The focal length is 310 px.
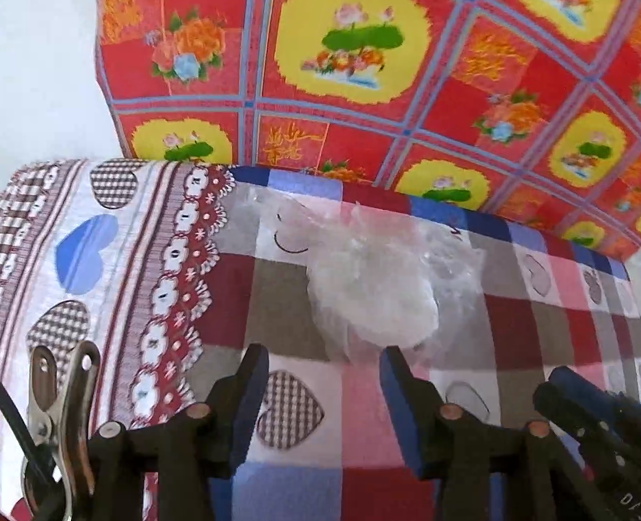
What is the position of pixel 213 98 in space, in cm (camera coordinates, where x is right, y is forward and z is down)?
(-9.2, 22.6, -14.0)

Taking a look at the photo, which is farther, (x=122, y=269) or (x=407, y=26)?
(x=122, y=269)

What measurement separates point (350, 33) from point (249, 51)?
77 millimetres

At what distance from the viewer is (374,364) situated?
216 millimetres

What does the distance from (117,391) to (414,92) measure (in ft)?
1.063

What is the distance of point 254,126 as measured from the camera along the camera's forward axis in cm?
25.7

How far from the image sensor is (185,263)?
0.749 ft

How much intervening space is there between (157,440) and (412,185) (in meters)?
0.317

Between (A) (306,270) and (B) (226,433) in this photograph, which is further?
(A) (306,270)

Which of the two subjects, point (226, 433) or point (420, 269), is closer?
point (226, 433)

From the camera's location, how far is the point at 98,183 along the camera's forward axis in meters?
0.250

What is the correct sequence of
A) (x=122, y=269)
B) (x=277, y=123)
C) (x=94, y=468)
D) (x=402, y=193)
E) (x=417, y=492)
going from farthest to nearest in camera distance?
(x=402, y=193) → (x=277, y=123) → (x=122, y=269) → (x=417, y=492) → (x=94, y=468)

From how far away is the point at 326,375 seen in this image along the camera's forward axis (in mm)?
206

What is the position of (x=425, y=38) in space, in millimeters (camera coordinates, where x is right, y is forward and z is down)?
(78, 176, -167)

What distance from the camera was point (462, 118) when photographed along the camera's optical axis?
0.236 m

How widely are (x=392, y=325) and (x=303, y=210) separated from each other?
5.05 inches

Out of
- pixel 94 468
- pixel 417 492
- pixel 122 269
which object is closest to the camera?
pixel 94 468

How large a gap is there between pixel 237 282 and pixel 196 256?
0.041 meters

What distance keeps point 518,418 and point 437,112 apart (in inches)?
11.17

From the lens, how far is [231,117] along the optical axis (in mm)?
248

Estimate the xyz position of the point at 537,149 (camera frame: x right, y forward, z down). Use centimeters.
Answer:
(22.7, 24.8, -11.9)

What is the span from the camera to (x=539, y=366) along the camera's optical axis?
239 mm

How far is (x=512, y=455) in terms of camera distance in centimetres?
5.7
